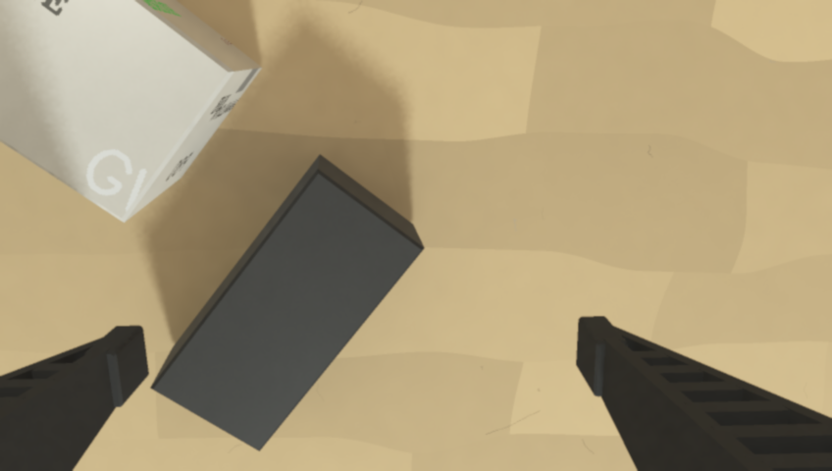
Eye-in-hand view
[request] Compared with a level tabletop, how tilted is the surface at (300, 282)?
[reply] 0 deg.
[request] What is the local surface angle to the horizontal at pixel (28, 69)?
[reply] 0 deg.
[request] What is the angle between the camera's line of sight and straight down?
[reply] 17 deg.
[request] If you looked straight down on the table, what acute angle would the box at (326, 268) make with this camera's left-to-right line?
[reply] 51 deg.
